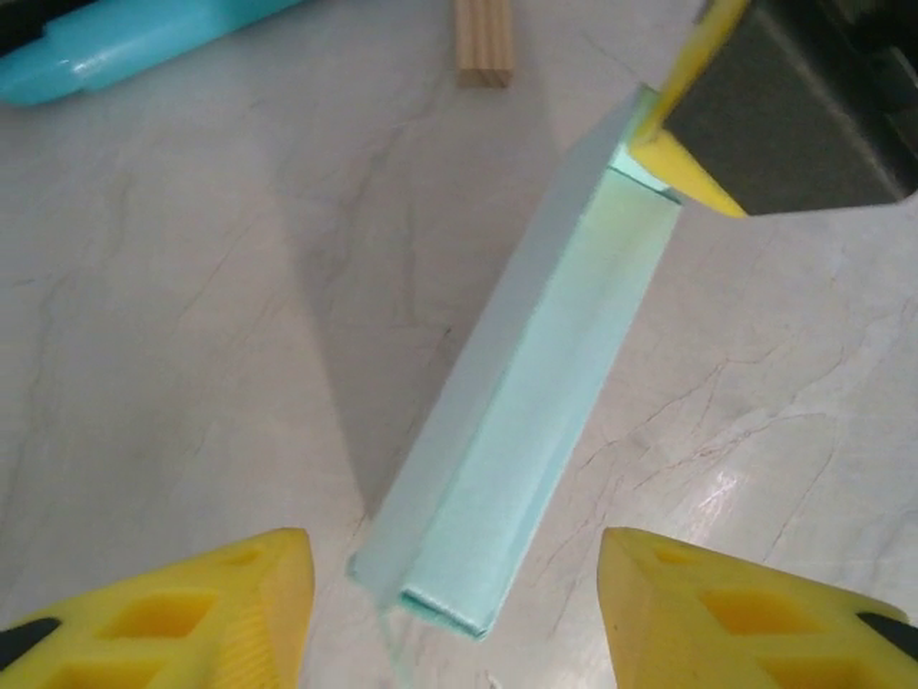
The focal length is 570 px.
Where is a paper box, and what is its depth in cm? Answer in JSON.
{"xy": [531, 373], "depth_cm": 16.6}
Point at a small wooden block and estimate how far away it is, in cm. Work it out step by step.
Location: (482, 40)
Edges: (454, 44), (512, 42)
Size in the image = sqrt((512 - 454)^2 + (44 - 42)^2) = 58 px
Real size: about 3.0 cm
Distance from the camera = focal length * real size / size in the image = 570 * 3.0 / 58 = 29.5 cm
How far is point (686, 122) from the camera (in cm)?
13.3
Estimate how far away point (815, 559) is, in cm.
26.8
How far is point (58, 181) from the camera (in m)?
0.27
